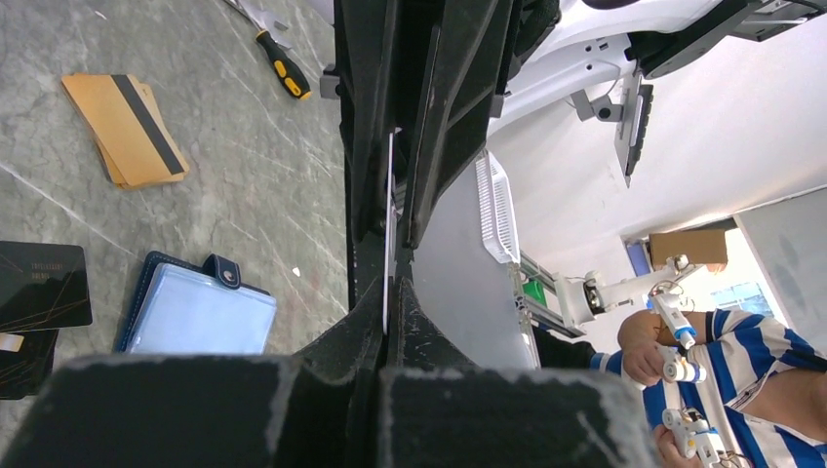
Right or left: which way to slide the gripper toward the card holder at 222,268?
left
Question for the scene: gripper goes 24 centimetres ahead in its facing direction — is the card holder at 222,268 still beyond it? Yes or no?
no
